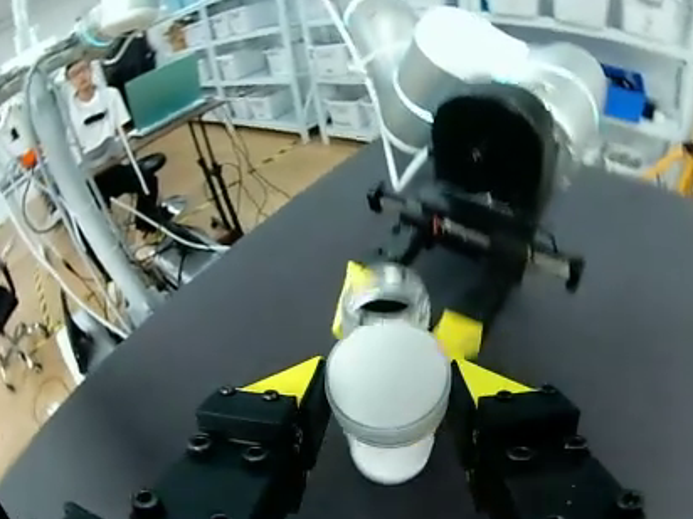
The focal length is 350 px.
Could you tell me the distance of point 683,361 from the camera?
9.33 inches

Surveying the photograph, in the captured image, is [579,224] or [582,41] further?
[582,41]

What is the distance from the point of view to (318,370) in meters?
0.11

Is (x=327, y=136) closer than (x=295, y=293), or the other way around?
(x=295, y=293)

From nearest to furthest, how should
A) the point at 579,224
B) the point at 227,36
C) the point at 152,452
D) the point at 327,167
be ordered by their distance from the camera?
the point at 152,452, the point at 579,224, the point at 327,167, the point at 227,36

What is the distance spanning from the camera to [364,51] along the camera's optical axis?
398mm

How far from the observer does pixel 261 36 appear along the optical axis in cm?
250.7

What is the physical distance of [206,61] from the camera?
115.56 inches

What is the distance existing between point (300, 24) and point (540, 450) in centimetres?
268.4

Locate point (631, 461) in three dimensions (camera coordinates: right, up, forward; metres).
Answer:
(0.240, -0.186, 0.196)

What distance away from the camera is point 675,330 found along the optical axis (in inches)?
10.53

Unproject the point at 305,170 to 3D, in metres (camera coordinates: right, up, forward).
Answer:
(-0.275, 0.573, 2.243)

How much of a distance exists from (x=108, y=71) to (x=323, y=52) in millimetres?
3233

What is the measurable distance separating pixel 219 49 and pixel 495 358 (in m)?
3.47

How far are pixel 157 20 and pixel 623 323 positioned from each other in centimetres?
87.1

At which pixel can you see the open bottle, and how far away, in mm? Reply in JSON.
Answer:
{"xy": [387, 298], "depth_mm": 149}

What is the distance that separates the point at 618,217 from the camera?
423 mm

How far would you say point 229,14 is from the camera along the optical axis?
2303 mm

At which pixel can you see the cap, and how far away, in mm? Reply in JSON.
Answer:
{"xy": [387, 393], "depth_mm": 93}
